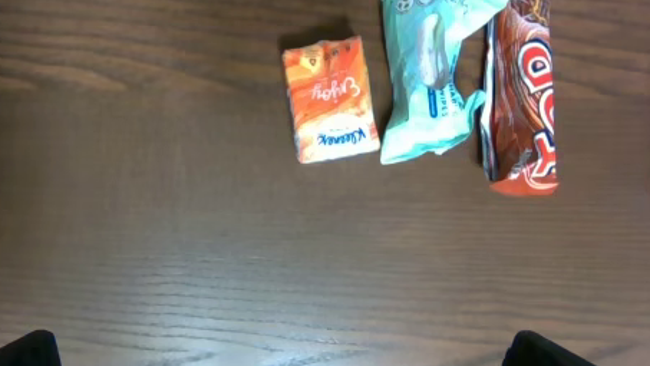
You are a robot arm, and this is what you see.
Operator: From the camera's view, can you rule out the teal wrapper being to the left of the small orange packet at (336, 129)?
Robot: yes
Operator: If the small orange packet at (336, 129) drifted to the left in the image and the teal wrapper didn't move, would the two get closer horizontally?
Robot: no
